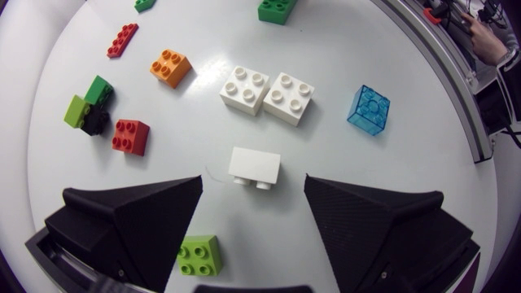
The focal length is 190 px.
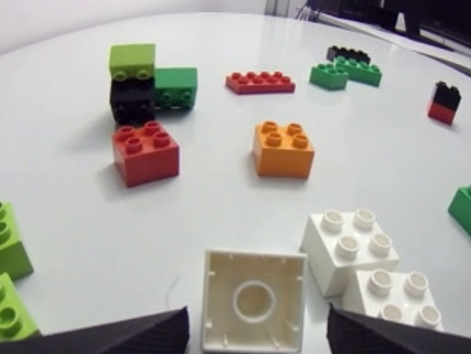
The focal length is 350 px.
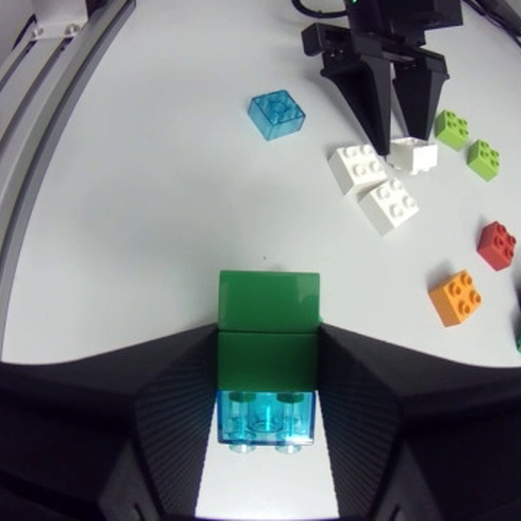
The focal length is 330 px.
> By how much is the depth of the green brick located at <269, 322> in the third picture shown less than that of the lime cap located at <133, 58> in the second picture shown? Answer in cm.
10.2 cm
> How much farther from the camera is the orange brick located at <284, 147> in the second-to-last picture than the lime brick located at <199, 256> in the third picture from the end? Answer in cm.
8.4 cm
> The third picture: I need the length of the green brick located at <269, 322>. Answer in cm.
3.1 cm
